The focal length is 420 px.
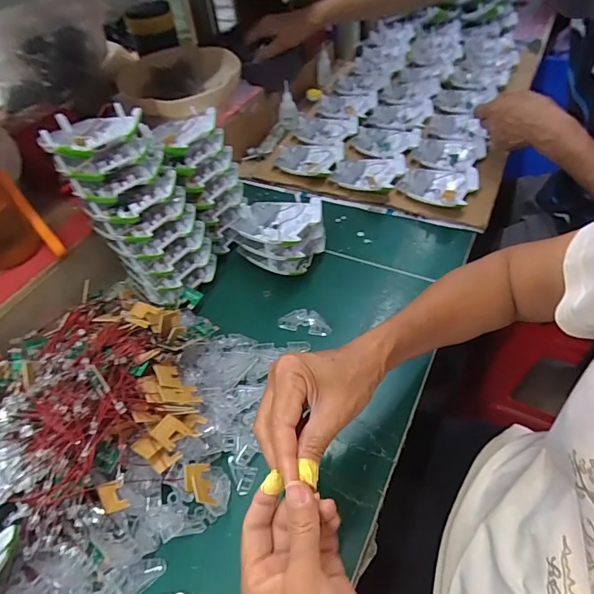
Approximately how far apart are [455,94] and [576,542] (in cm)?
80.0

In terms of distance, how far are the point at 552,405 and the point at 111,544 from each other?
118.2cm

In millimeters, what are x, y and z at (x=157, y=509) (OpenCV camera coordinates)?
(-123, 188, 365)

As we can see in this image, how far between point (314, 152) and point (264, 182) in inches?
4.09

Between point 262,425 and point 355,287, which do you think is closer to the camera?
point 262,425

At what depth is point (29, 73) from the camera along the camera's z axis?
0.80 meters

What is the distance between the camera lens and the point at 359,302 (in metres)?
0.54

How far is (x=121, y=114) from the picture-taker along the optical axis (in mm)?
487

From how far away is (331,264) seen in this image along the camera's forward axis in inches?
22.98

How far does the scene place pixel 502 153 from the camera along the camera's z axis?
2.260 feet

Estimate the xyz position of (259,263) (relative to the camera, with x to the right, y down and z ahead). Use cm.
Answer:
(-5.0, -4.4, 57.9)

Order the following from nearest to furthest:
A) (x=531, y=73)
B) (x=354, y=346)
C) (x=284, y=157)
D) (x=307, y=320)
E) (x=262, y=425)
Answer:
(x=262, y=425)
(x=354, y=346)
(x=307, y=320)
(x=284, y=157)
(x=531, y=73)

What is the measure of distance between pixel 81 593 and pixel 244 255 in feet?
1.36

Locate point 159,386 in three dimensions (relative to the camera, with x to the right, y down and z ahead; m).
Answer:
(-0.130, 0.085, 0.398)

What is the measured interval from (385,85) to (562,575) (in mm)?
874

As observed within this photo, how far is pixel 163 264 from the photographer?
520 mm

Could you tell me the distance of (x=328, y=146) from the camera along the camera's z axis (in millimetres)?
757

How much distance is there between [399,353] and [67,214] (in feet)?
1.58

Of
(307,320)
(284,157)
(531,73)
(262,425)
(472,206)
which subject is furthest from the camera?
(531,73)

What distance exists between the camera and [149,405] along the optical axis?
1.261 feet

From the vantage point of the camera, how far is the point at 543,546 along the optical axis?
1.098ft

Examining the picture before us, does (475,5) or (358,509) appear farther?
(475,5)

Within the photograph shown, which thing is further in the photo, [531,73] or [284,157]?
[531,73]
